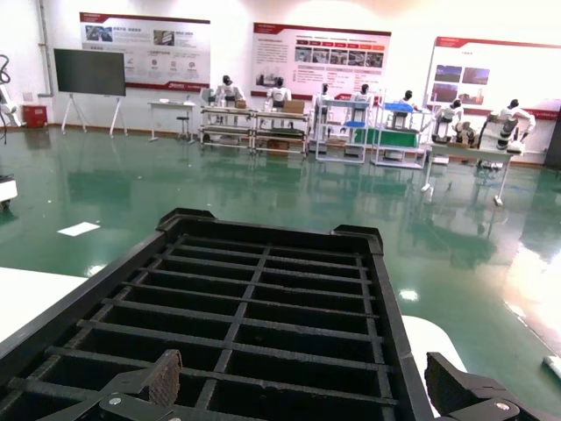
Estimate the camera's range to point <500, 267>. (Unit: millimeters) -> 2685 millimeters
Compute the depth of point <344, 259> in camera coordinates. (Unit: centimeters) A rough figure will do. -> 53 centimeters
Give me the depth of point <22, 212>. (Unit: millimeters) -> 2876 millimeters
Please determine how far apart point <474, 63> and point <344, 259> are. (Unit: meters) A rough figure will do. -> 7.33 meters
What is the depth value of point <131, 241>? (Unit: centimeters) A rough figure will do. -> 250 centimeters
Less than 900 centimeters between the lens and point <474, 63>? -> yes
